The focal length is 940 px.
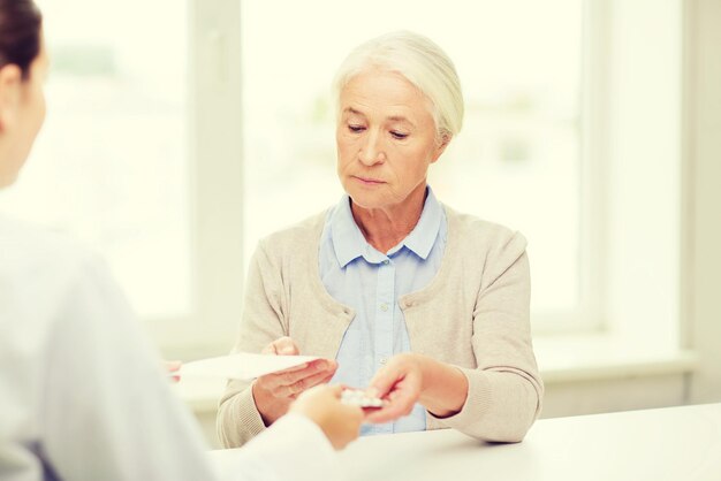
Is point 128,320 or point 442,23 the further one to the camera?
point 442,23

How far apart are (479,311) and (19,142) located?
1.09 meters

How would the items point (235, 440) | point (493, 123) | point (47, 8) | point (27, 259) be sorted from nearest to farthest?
point (27, 259) → point (235, 440) → point (47, 8) → point (493, 123)

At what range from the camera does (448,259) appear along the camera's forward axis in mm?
1845

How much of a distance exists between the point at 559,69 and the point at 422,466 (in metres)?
2.03

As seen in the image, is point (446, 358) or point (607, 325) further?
point (607, 325)

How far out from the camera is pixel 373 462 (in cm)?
150

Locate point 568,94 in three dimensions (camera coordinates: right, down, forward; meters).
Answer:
(0.71, -0.50, 3.21)

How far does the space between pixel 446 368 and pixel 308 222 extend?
0.52 m

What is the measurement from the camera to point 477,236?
1.86 m

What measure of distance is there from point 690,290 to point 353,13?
1.36 m

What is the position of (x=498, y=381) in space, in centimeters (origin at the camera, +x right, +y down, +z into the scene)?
(24, 25, 164)

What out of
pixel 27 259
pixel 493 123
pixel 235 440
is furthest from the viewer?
pixel 493 123

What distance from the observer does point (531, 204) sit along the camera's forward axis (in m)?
3.19

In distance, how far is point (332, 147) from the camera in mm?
2916

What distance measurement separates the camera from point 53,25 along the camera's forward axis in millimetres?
2590

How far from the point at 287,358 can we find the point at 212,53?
1464 millimetres

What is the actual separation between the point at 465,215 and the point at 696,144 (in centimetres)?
130

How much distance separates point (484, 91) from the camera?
3.09 meters

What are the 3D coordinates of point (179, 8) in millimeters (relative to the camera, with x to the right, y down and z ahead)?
(-521, -667, 2711)

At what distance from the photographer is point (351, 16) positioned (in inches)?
114

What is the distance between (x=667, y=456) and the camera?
1575 millimetres

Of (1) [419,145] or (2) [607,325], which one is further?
(2) [607,325]
